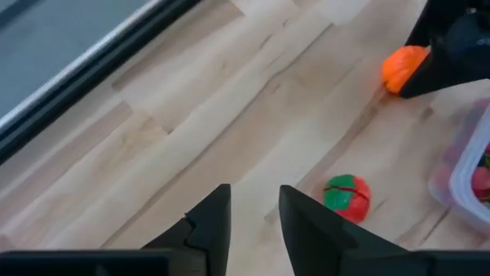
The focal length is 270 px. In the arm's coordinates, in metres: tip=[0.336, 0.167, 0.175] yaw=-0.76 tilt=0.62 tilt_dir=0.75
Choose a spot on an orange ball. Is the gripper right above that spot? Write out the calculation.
Orange ball: at (402, 64)
Spot straight below the gripper: (235, 211)
Error right in the picture ≈ 0.171 m
Error up in the picture ≈ 0.146 m
Picture right, in the arm's axes = (cos(yaw), sin(yaw)) = (cos(-0.76), sin(-0.76)) = (0.725, -0.689)
Picture up, in the arm's axes = (-sin(yaw), cos(yaw)) = (0.689, 0.725)
Move = error right · picture right + error up · picture up = 0.171 · (0.725, -0.689) + 0.146 · (0.689, 0.725) = (0.225, -0.012) m
Goal = tip + move = (0.336, 0.167) + (0.225, -0.012) = (0.561, 0.155) m
Length of the move = √(0.225² + (-0.012)²) = 0.225 m
Lined up (within 0.02 m)? 0.225 ≥ 0.02, so no
